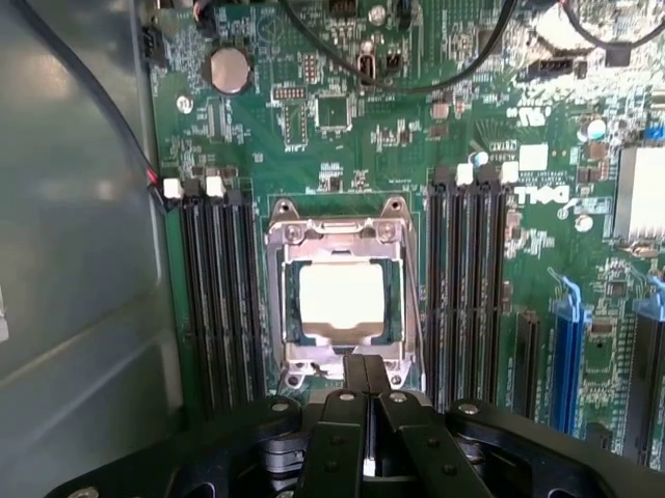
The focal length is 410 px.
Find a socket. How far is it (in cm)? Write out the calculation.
Position in the image: (284, 242)
Endpoints: (269, 302), (416, 293)
Size in the image = √((416 − 269)² + (302 − 293)²) = 147 px
Real size ≈ 7.7 cm
Distance = focal length × real size ÷ size in the image = 410 × 7.7 ÷ 147 = 21.5 cm
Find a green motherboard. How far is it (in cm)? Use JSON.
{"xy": [353, 144], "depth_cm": 20.2}
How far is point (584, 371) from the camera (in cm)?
21.9
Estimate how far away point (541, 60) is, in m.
0.181
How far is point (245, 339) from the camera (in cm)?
22.4
